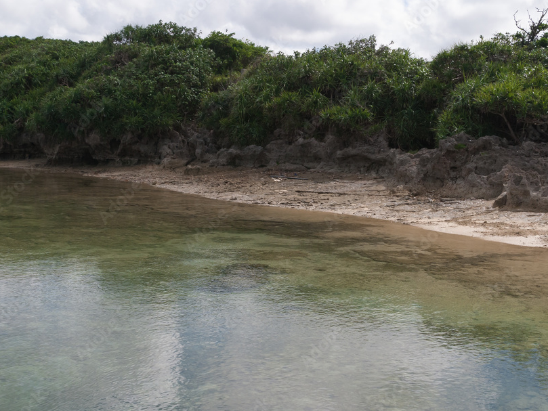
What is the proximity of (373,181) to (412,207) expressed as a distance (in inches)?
97.1

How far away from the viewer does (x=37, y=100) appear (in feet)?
74.4

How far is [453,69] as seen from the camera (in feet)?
44.0

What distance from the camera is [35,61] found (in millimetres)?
25769

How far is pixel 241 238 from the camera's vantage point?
25.9ft

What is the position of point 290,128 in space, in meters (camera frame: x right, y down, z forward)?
(0.49, -2.21, 15.40)

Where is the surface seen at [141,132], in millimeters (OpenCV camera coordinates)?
(-4530, -2497, 18348)

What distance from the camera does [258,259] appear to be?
6.61 m

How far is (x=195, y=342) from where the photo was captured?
4.14 m

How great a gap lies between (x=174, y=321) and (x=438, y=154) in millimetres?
7996

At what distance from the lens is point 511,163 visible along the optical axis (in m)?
10.1

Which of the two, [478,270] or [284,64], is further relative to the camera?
[284,64]

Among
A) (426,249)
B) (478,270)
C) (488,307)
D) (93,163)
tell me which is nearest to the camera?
(488,307)

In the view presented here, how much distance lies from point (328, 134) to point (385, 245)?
7.55 metres

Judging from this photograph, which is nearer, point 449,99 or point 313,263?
point 313,263

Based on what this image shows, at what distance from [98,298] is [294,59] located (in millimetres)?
13275

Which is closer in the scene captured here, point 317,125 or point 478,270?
point 478,270

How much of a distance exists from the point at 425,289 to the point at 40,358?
11.7 feet

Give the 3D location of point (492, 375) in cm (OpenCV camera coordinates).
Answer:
(149, 116, 359)

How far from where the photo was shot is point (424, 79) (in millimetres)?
13668

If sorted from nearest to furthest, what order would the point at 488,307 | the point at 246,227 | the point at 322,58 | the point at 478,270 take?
the point at 488,307, the point at 478,270, the point at 246,227, the point at 322,58

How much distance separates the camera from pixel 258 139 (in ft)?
51.7

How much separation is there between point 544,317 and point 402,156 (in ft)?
25.3
